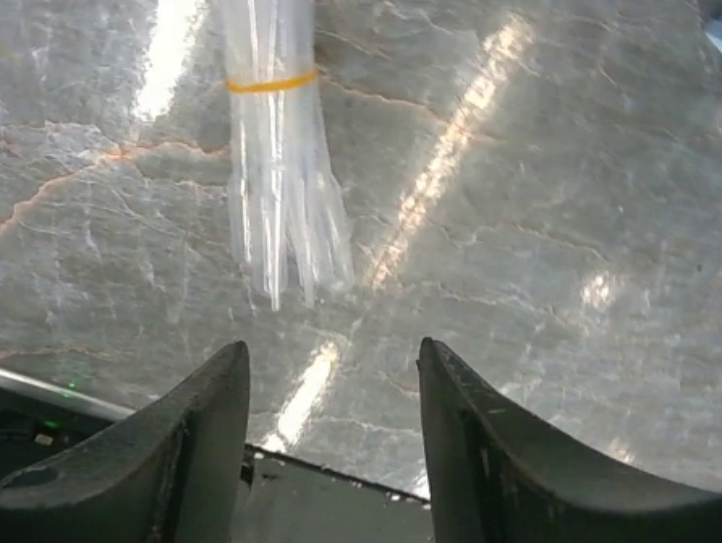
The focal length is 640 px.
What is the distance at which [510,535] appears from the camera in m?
0.073

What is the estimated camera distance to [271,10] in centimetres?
17.4

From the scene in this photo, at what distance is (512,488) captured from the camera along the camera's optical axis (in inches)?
2.87

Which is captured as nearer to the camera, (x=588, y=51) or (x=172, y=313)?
(x=588, y=51)

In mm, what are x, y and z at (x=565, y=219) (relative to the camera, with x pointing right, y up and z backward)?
(77, 20, -244)

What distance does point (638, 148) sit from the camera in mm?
228

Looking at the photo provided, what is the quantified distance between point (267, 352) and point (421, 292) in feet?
0.237

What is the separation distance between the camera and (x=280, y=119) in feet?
0.605

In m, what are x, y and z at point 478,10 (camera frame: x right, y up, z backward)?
(0.037, 0.082, -0.202)

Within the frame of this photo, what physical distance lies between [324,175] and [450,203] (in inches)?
2.26

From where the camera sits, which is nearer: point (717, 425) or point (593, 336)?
point (593, 336)

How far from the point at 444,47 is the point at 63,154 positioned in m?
0.138

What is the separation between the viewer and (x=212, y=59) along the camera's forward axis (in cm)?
20.8

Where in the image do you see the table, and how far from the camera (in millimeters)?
(590, 211), 242 millimeters

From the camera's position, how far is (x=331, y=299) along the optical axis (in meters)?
0.261

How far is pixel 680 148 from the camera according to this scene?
22.9 cm

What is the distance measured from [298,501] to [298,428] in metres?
0.053

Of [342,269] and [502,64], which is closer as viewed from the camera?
[502,64]
